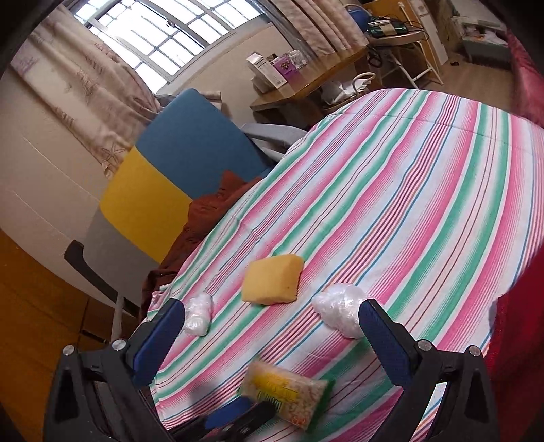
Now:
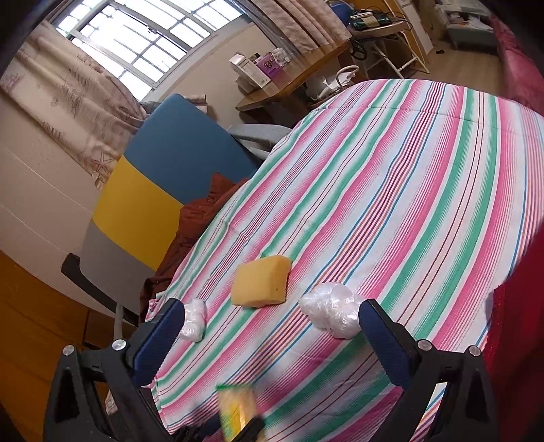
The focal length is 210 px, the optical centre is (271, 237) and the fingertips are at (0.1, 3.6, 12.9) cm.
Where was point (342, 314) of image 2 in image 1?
[355, 314]
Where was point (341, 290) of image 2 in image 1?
[354, 291]
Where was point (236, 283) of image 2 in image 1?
[246, 279]
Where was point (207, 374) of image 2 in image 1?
[210, 369]
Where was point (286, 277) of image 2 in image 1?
[298, 276]
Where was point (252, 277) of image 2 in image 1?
[262, 275]
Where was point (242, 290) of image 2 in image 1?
[252, 287]
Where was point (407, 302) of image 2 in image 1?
[416, 306]
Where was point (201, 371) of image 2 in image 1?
[204, 366]
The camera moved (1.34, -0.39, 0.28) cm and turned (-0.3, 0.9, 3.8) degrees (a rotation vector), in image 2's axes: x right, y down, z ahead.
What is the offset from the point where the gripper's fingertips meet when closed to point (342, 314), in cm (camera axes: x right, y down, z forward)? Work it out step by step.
In image 1: (355, 314)
Lens distortion: too large to triangulate
Depth by eye ≈ 15.7 cm
Right of the camera ≈ 5.8 cm
Down from the camera ≈ 6.3 cm
From the fingertips = (right, down, depth) - fingertips = (5.8, 6.3, 15.7) - (0.1, 3.6, 12.9) = (5.7, 2.7, 2.8) cm
Between the fingers? no
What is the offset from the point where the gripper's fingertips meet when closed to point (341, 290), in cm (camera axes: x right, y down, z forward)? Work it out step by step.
In image 1: (354, 291)
Lens distortion: too large to triangulate
Depth by eye ≈ 16.8 cm
Right of the camera ≈ 6.0 cm
Down from the camera ≈ 4.5 cm
From the fingertips = (right, down, depth) - fingertips = (6.0, 4.5, 16.8) - (0.1, 3.6, 12.9) = (5.9, 0.9, 3.9) cm
Between the fingers? no
